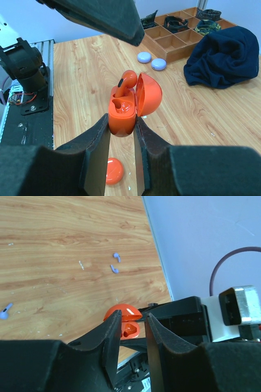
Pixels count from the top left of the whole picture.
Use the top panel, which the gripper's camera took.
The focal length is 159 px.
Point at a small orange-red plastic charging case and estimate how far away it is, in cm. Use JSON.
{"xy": [122, 116], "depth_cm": 10.9}
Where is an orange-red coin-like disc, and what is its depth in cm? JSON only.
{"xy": [112, 170], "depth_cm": 29.8}
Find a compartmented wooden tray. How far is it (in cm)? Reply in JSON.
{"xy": [179, 38], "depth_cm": 56.1}
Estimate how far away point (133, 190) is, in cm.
29.1
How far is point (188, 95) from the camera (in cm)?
44.2
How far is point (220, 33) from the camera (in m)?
0.446
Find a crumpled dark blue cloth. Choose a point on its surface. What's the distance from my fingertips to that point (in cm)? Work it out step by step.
Where the fingertips would meet: pixel (122, 117), depth ≈ 14.9 cm
Crumpled dark blue cloth: pixel (224, 57), depth ≈ 42.8 cm
Ahead = object depth − fingertip depth = 42.8 − 14.9 = 27.9 cm
Right of the fingertips ≈ 26.6 cm
Down from the fingertips ≈ -12.6 cm
Distance = √(ahead² + right² + down²) = √(27.9² + 26.6² + (-12.6)²) = 40.6 cm
